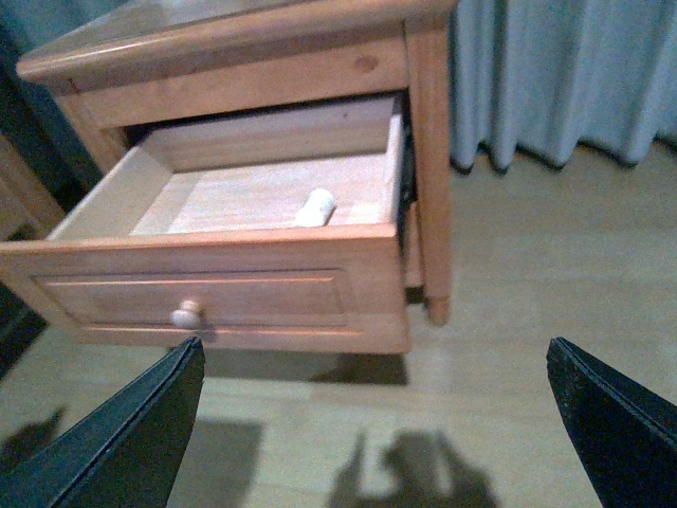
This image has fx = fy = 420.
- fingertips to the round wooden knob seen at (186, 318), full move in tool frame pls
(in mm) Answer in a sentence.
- The TCP reaches the round wooden knob seen at (186, 318) after a tool-frame translation of 137 mm left, 151 mm down and 206 mm forward.
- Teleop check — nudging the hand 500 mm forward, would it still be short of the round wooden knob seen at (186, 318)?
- no
